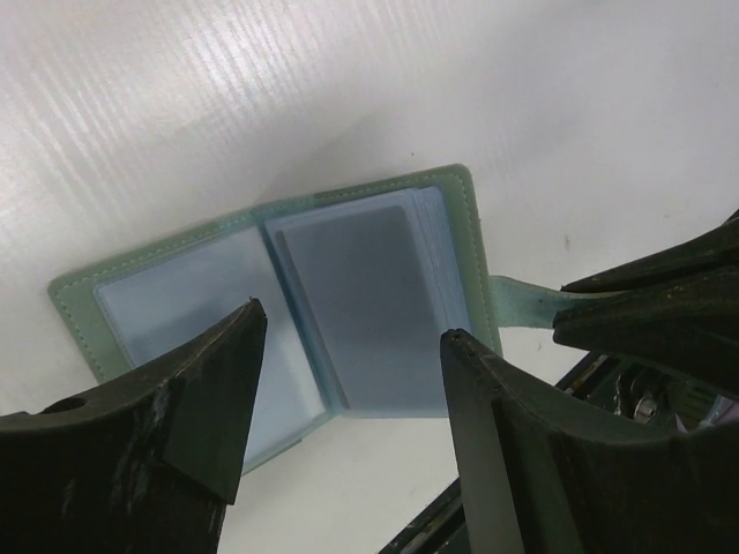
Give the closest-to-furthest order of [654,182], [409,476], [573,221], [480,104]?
1. [480,104]
2. [409,476]
3. [573,221]
4. [654,182]

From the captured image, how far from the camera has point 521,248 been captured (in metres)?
0.257

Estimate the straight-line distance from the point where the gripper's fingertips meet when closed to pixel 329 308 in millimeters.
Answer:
26

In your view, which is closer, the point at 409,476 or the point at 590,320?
the point at 590,320

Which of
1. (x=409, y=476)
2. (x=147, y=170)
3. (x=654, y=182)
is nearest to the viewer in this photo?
(x=147, y=170)

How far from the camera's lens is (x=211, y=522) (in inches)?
4.07

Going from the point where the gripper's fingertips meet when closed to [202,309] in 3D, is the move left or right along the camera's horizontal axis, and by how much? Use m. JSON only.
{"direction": "left", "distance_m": 0.058}

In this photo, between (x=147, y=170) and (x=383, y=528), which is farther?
(x=383, y=528)

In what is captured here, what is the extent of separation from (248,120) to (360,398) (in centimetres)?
11.8

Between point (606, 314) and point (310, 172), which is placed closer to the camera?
point (606, 314)

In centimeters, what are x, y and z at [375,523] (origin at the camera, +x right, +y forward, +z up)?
(0.2, 24.0, -12.9)

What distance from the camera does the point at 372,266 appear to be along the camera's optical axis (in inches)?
5.97

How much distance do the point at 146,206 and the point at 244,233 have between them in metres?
0.035

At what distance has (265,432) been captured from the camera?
0.629 ft

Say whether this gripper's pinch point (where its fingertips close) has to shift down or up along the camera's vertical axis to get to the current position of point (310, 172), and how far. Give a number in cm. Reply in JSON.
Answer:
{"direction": "up", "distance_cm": 6.4}

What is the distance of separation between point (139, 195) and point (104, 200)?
0.42 inches

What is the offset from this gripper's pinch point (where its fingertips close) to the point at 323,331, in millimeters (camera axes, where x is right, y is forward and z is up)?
(-13, 30, -1)

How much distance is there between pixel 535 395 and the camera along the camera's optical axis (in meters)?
0.087

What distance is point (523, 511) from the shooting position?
7.4 cm

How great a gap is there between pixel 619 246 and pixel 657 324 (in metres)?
0.206

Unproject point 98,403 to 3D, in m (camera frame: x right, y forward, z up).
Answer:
(-0.051, 0.083, -0.022)

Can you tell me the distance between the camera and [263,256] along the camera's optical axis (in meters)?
0.178

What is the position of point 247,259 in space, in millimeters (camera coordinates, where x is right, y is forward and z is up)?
(-49, 176, 9)

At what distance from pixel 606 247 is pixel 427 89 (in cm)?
17.3

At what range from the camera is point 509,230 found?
250 mm

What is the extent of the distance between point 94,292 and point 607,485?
161 mm

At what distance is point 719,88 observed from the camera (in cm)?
33.6
